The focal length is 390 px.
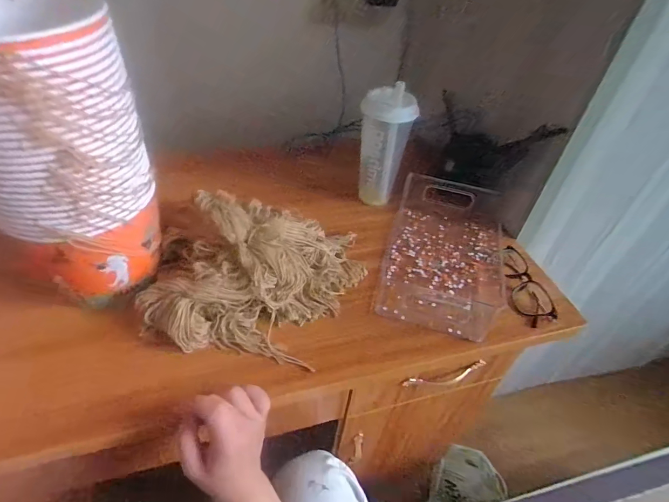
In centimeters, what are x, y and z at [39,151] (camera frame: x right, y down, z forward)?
(-25.3, -8.5, 33.5)

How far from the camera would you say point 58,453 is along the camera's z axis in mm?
434

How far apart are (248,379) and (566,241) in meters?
0.821

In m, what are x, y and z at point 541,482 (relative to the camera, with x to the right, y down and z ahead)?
(0.418, 0.467, 0.790)

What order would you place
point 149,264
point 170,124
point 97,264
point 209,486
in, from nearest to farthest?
point 209,486, point 97,264, point 149,264, point 170,124

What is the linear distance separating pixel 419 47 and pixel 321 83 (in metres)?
0.225

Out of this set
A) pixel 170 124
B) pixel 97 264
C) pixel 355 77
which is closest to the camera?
pixel 97 264

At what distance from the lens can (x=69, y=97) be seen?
1.068 feet

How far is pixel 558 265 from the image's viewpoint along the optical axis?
0.917 m

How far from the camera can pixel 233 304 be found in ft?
1.589

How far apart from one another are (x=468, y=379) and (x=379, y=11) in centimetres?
77.8

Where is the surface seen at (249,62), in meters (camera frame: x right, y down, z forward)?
(-0.161, -0.357, 0.740)

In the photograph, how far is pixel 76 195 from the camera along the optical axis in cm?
37.3

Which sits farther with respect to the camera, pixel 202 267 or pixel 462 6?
pixel 462 6

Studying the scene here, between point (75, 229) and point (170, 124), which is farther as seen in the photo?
point (170, 124)

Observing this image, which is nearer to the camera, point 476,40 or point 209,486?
point 209,486

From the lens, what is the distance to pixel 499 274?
568mm

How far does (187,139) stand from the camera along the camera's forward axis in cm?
71.8

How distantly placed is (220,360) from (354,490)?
26.7 cm

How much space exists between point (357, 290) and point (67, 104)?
1.256ft

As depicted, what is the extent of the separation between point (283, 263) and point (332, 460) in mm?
294

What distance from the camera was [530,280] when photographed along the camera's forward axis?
1.819ft

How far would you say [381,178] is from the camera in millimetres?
651
